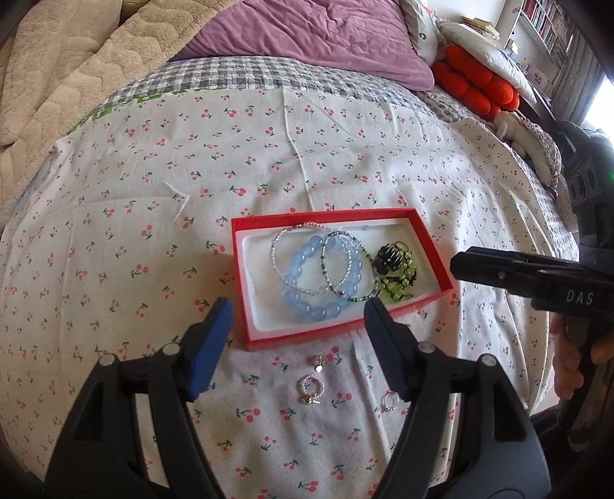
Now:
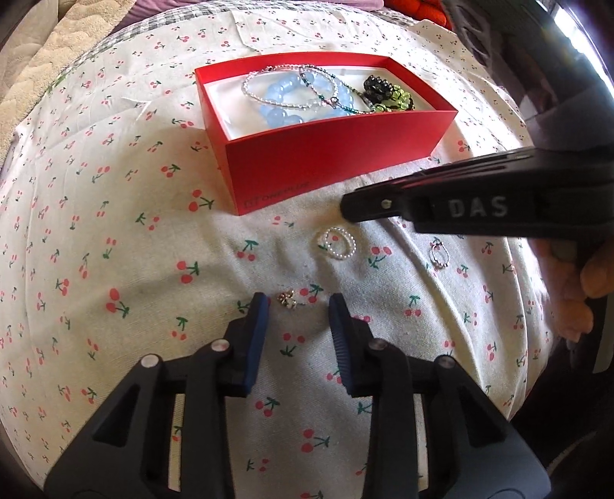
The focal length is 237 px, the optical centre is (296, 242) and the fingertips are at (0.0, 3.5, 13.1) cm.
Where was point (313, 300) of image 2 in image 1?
[287, 418]
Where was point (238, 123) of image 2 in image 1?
[261, 291]
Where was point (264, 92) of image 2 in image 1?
[287, 262]
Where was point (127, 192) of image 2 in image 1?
[164, 309]
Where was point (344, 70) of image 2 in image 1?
[367, 226]
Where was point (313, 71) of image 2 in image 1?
[336, 237]
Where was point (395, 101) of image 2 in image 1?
[400, 273]
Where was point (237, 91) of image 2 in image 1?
[265, 247]
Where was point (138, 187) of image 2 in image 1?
[173, 309]
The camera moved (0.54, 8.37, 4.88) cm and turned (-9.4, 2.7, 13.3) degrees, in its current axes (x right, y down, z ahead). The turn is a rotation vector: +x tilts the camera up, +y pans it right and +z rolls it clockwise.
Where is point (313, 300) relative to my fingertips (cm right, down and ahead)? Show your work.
Same point in image 1: (287, 418)
Lens distortion: too large to triangulate
Depth ≈ 12.1 cm
Right of the camera = (x - centre x) × depth / focal length = (313 - 296) × 12.1 / 237 = 0.9 cm
Down from the camera = (y - centre y) × depth / focal length = (300 - 242) × 12.1 / 237 = 3.0 cm
From the fingertips = (right, down, depth) - fingertips = (0.9, 3.0, 12.1) - (0.0, 3.5, 13.1) = (0.9, -0.5, -1.0) cm
Between the fingers? yes
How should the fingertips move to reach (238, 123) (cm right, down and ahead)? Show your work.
Same point in image 1: (261, 291)
Lens distortion: too large to triangulate
Depth ≈ 11.8 cm
Right of the camera ≈ -3.3 cm
Down from the camera ≈ -6.6 cm
From the fingertips = (right, down, depth) - fingertips = (-3.3, -6.6, 11.8) - (0.0, 3.5, 13.1) = (-3.3, -10.1, -1.3) cm
Between the fingers? no
